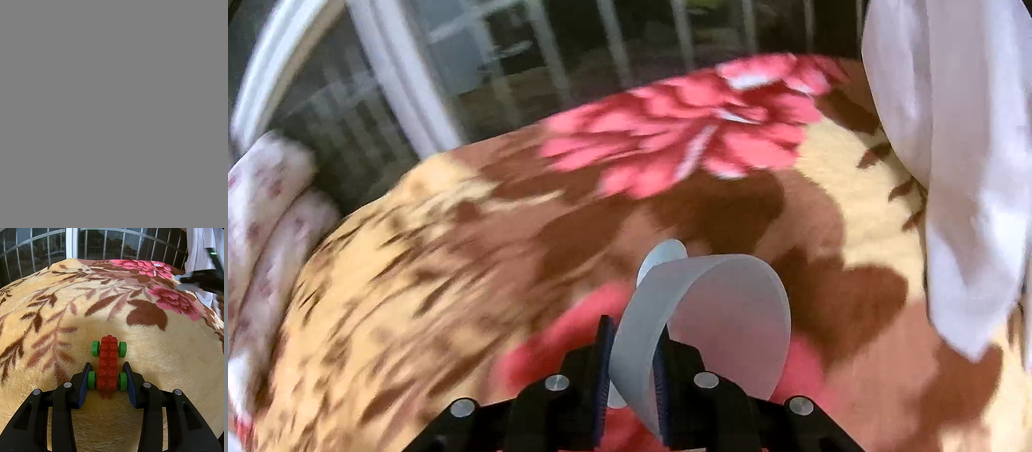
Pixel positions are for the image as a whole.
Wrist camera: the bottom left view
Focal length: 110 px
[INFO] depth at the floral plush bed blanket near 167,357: 13.9 centimeters
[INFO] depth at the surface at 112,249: 45.9 centimeters
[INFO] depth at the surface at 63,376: 10.3 centimeters
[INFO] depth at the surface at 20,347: 11.5 centimeters
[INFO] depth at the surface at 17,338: 12.2 centimeters
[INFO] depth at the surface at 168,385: 10.8 centimeters
